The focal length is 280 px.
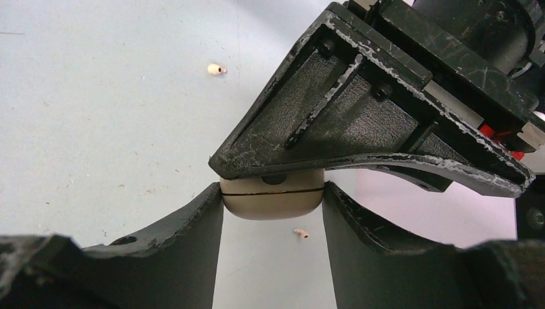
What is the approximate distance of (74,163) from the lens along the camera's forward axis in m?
0.251

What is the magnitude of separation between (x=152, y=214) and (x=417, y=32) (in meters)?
0.296

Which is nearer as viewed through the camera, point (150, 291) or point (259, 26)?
point (150, 291)

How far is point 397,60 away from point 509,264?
0.085 metres

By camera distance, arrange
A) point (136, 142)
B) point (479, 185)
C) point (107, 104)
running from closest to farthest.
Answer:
point (479, 185) < point (107, 104) < point (136, 142)

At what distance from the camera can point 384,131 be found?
11.4cm

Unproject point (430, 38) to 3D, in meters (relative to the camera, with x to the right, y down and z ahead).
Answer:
(0.060, -0.045, 0.105)

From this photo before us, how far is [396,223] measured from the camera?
2.091 feet

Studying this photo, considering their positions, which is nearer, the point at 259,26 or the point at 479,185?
the point at 479,185

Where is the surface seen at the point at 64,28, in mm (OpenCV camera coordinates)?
(-191, -116, 249)

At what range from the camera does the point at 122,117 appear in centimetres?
28.3

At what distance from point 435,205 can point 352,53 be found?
1.955 feet

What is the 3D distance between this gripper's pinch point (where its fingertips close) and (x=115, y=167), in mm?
205

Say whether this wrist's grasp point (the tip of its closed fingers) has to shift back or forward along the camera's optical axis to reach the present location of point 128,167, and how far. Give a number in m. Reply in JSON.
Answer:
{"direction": "forward", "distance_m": 0.137}

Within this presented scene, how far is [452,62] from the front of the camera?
10.4cm

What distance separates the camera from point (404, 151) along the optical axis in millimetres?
109

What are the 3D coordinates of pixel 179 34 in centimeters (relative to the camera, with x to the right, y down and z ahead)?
(-11.7, -14.8, 33.6)

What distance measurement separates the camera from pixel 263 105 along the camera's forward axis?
119mm

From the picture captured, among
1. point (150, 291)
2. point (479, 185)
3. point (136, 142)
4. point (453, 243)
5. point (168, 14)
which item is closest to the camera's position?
point (150, 291)

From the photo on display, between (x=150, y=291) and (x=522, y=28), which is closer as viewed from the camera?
(x=150, y=291)

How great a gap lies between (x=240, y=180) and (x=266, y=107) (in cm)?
3.6

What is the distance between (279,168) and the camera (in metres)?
0.119

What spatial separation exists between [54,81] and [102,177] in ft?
0.312

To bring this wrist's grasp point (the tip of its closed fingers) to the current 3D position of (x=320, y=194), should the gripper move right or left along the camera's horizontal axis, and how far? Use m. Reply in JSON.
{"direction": "right", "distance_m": 0.023}

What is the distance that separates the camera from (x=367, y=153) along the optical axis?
0.365 ft

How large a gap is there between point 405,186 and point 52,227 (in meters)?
0.632

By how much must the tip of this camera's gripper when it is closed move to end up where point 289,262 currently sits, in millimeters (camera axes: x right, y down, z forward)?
(26, 170, 332)
